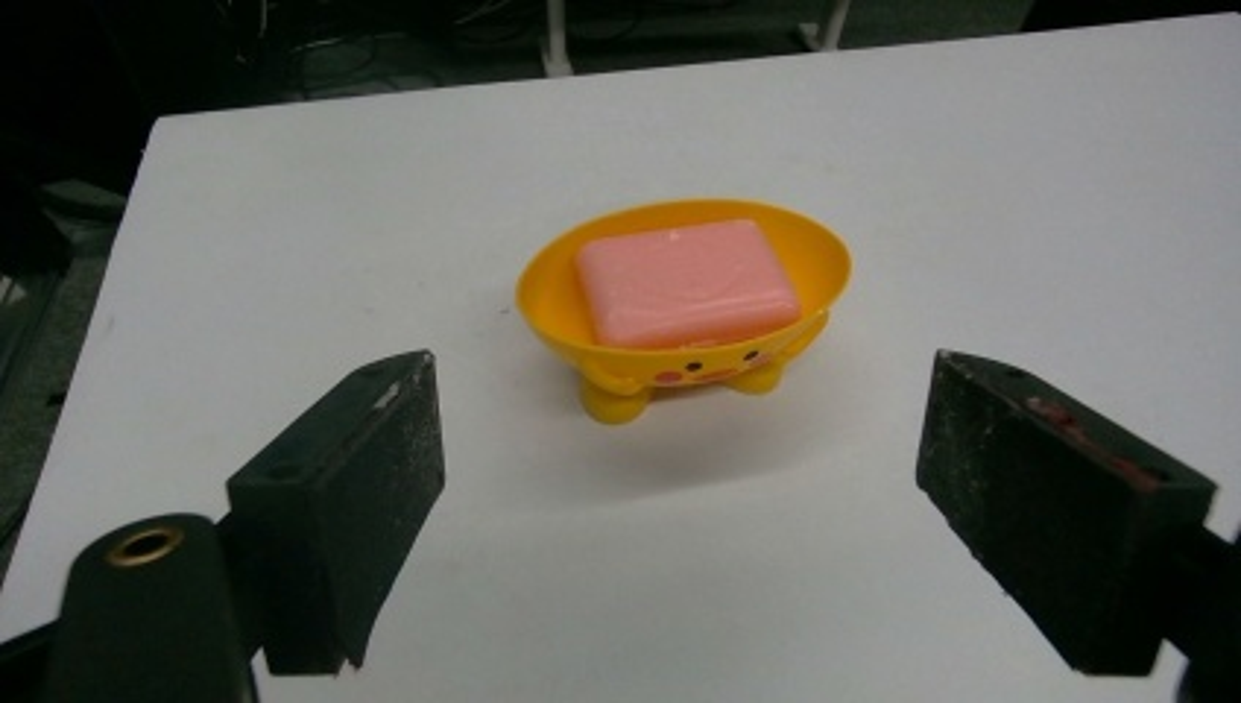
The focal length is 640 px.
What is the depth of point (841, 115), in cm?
40.1
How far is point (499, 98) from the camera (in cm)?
39.6
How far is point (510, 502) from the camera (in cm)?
23.6
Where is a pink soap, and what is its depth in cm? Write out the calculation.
Pixel: (689, 279)
Endpoints: (589, 301), (782, 271)
Span in pixels = √((782 - 589)² + (301 - 271)²) = 195 px
Real span ≈ 7.3 cm
Distance from the camera = focal length × real span / span in pixels = 640 × 7.3 / 195 = 24.0 cm
